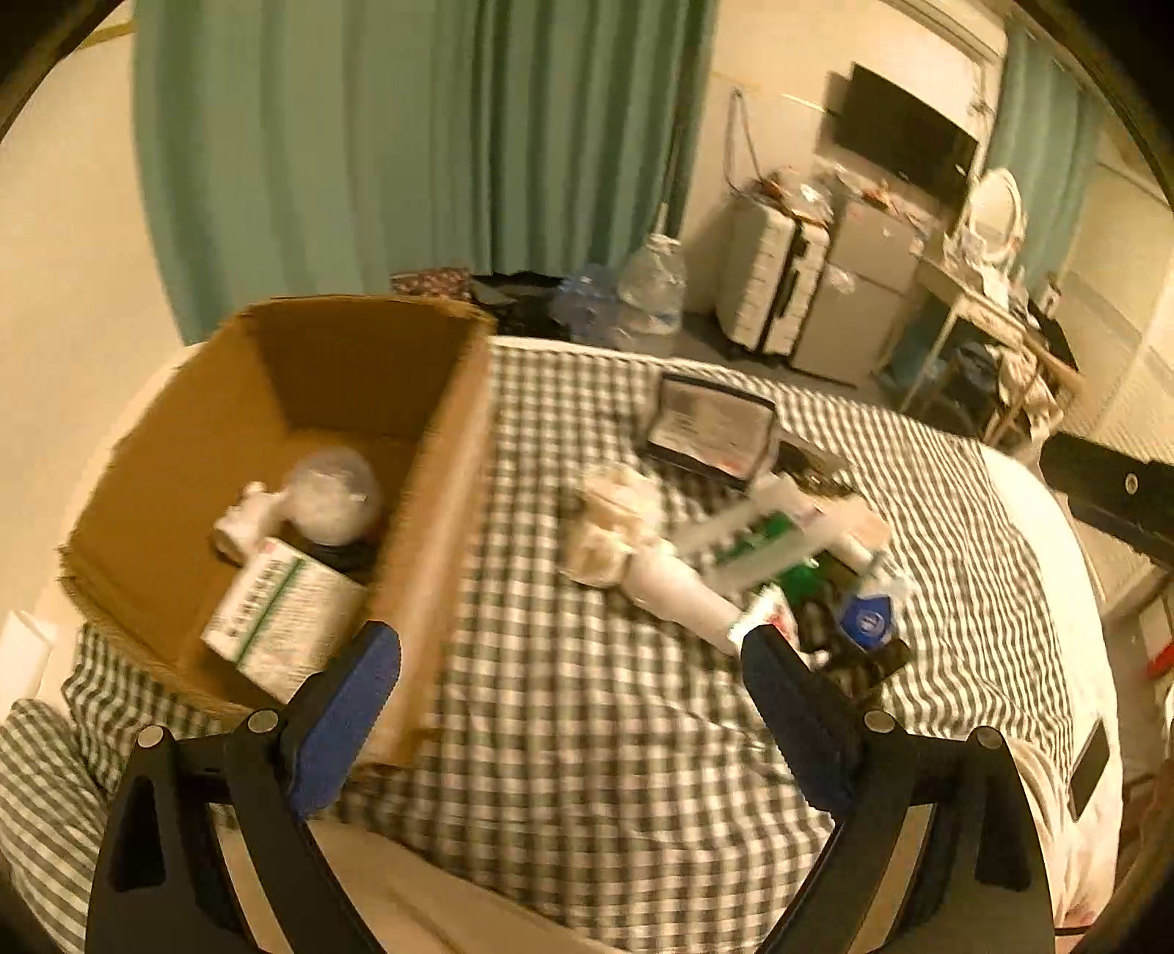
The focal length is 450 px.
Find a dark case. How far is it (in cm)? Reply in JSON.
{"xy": [708, 430], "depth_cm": 37.1}
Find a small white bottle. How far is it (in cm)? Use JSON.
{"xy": [245, 519], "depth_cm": 27.7}
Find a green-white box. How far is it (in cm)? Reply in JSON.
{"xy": [762, 539], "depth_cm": 32.7}
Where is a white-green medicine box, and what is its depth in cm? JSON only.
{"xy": [283, 616], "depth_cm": 19.0}
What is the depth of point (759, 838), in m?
0.207
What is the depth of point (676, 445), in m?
0.380
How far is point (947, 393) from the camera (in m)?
1.431
